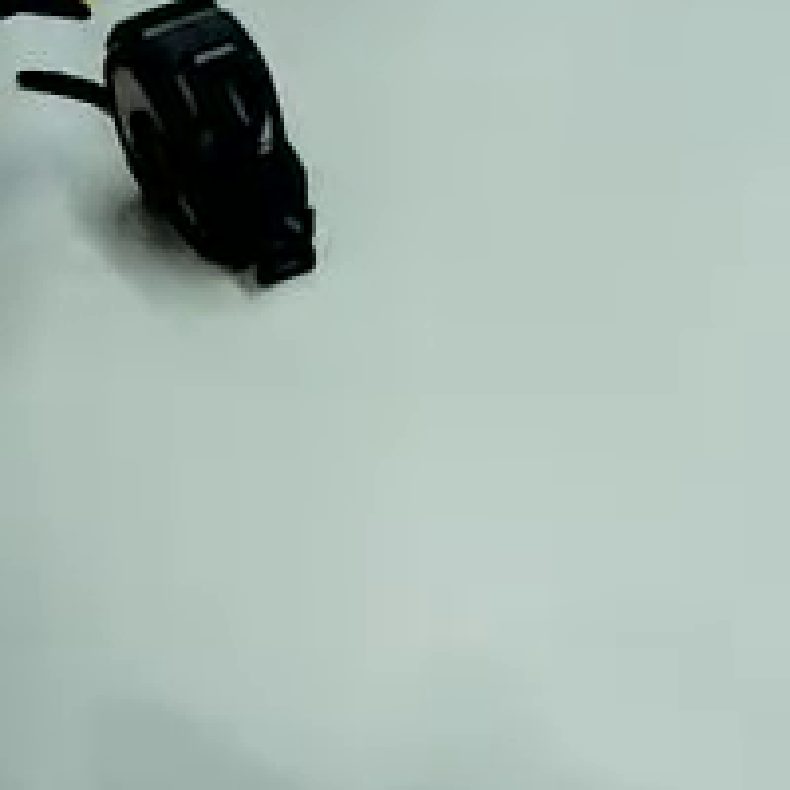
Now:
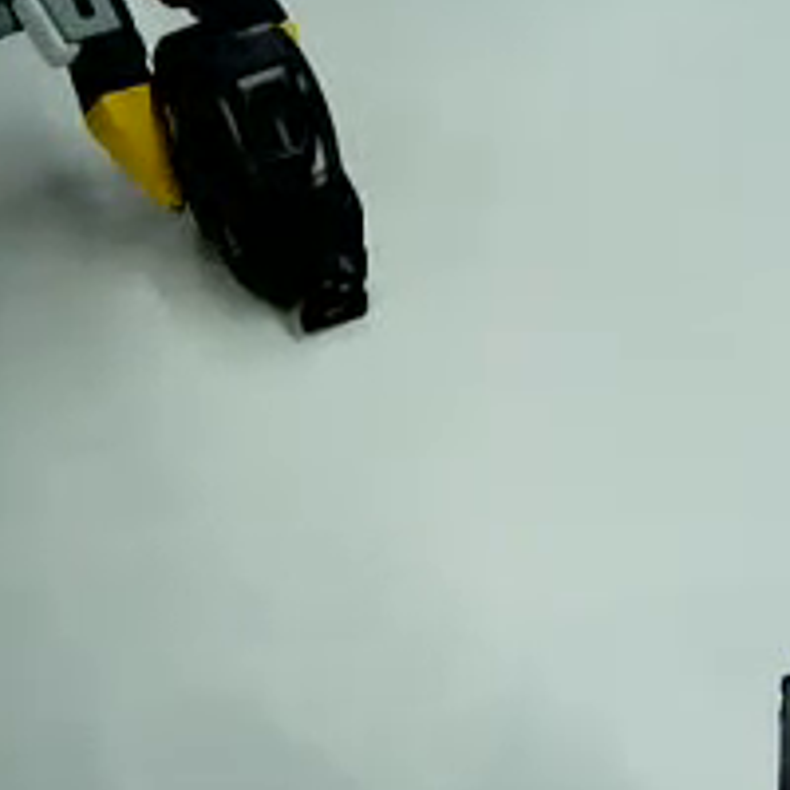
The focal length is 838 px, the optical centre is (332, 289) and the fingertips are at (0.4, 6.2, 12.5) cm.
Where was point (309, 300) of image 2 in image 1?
[262, 262]
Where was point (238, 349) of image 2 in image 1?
[193, 313]
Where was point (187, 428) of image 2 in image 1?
[152, 383]
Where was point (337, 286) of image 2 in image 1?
[287, 246]
